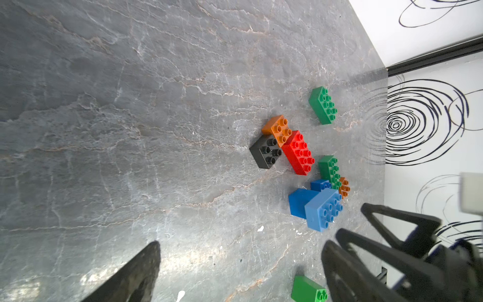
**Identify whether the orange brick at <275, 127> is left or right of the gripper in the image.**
Right.

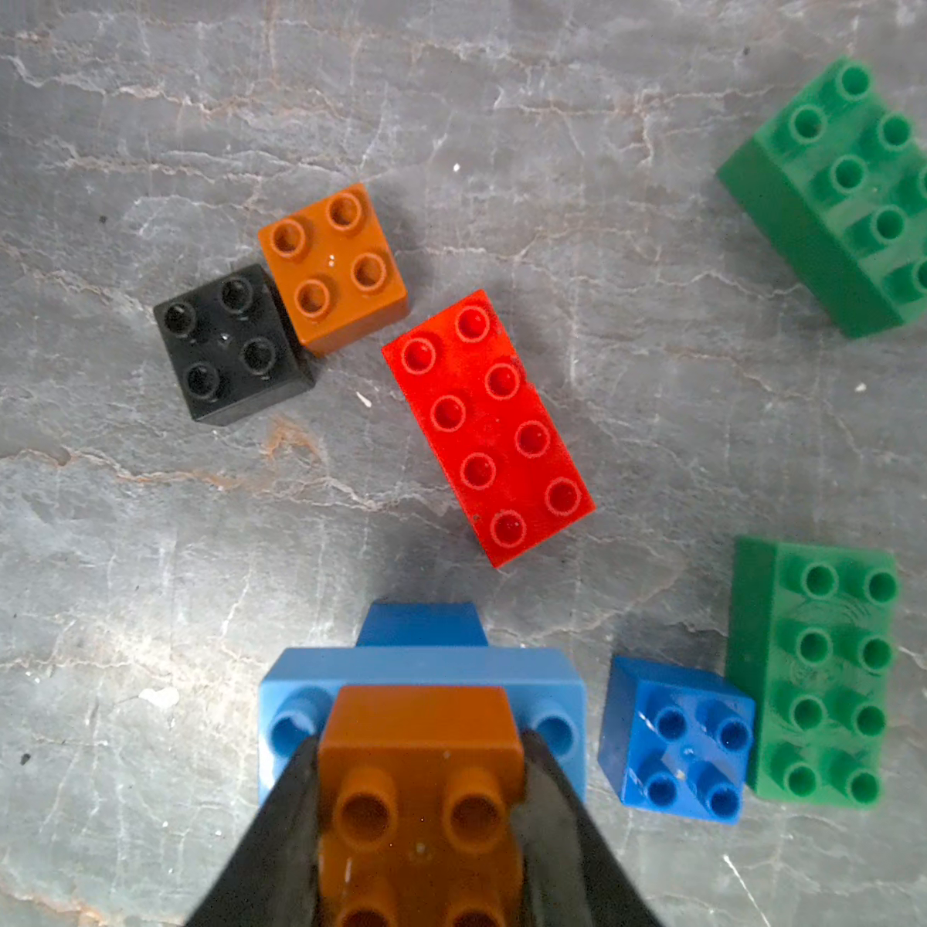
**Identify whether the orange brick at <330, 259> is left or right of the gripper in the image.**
Left.

